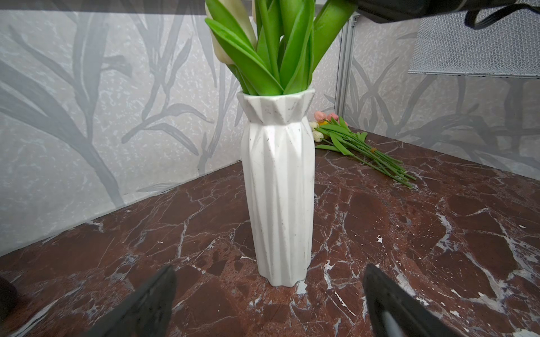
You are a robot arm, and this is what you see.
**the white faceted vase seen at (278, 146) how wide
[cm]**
6.5 cm

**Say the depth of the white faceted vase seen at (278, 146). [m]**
0.158 m

